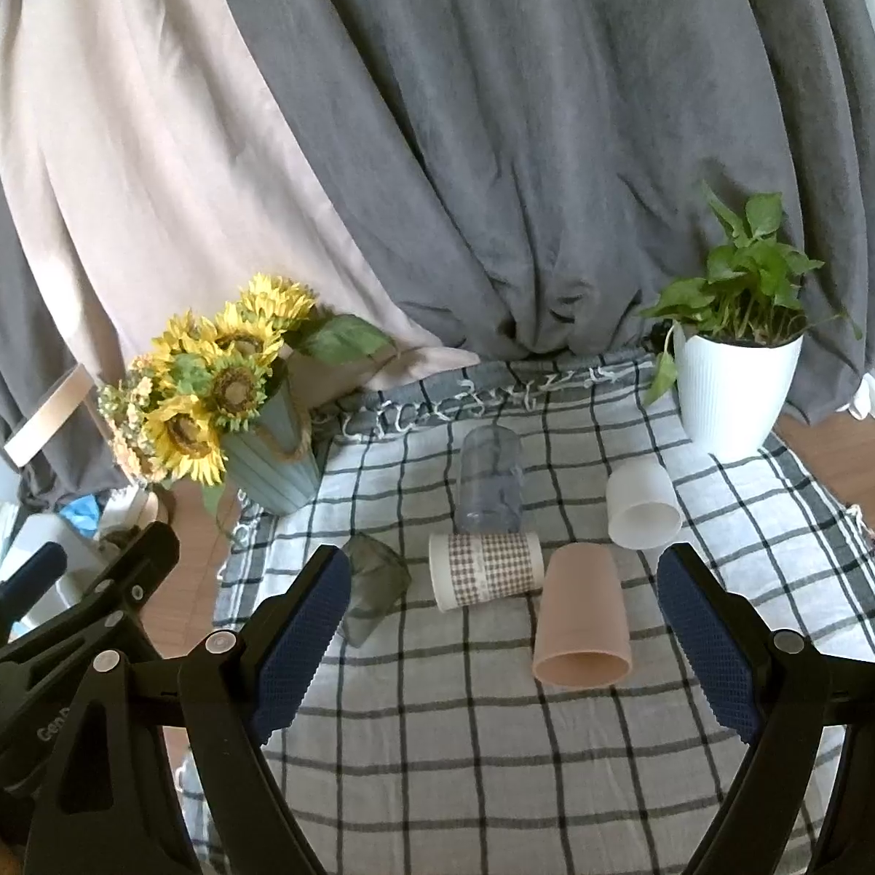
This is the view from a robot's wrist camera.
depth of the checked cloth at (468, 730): 287 mm.
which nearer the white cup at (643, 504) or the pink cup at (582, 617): The pink cup.
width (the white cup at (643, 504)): 61 mm.
